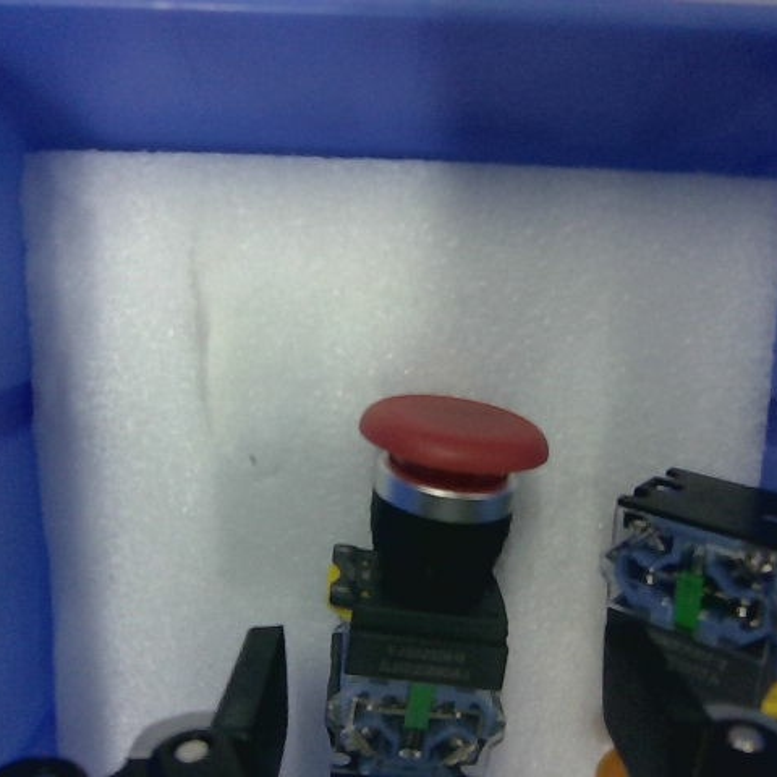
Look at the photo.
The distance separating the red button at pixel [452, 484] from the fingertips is 4 cm.
